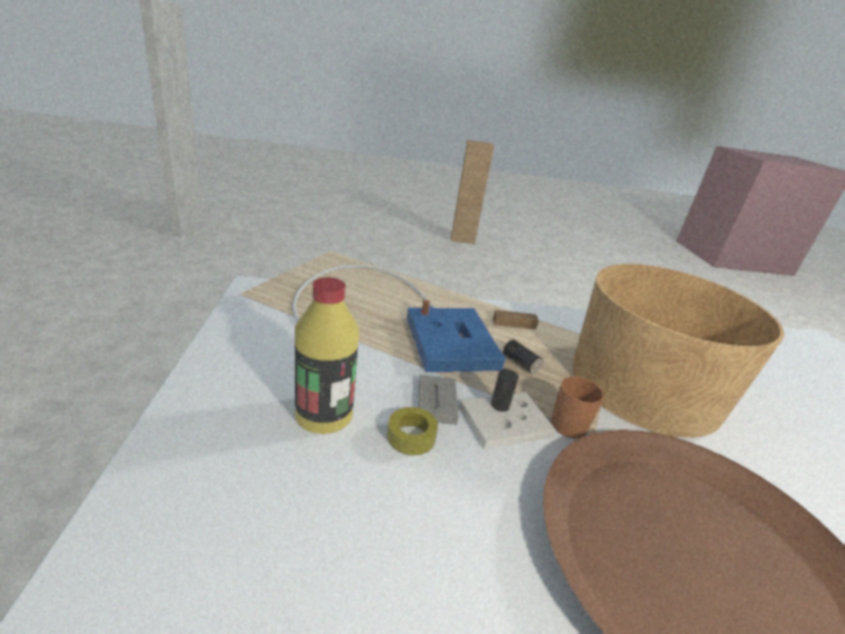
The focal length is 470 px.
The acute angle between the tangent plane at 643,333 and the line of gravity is 3 degrees.
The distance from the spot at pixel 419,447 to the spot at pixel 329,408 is 9.7cm.
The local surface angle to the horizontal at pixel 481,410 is 0 degrees.
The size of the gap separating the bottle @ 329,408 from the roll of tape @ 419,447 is 4.1cm.
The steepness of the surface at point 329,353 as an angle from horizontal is 90 degrees.
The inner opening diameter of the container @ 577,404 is 4.4cm.
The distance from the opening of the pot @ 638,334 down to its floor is 12.5cm.
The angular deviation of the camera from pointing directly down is 60 degrees.
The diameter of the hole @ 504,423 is 1.8cm.
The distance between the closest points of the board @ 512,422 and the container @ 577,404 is 0.7cm.
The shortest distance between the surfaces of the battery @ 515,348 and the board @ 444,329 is 0.9cm.
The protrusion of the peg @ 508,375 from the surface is 4.4cm.
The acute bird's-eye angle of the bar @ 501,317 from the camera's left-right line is 2 degrees.
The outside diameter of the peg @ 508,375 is 2.3cm.
